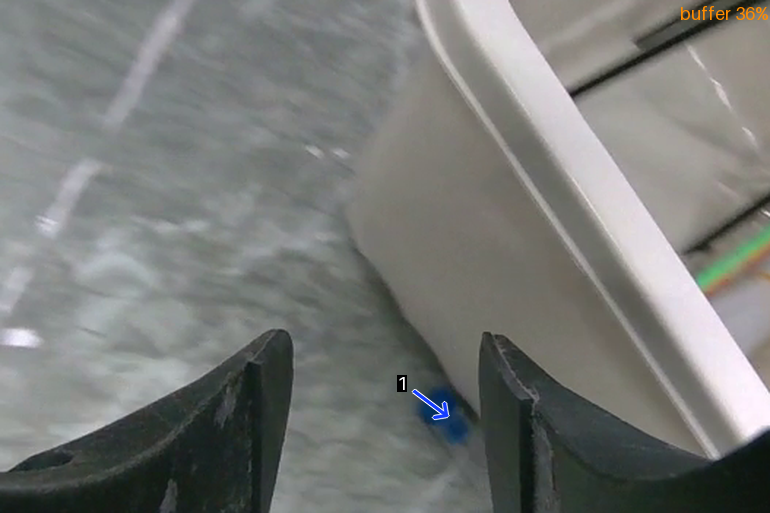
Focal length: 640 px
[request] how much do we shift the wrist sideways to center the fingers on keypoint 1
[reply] 0.020m right
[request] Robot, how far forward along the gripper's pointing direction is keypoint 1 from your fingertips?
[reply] about 0.031m
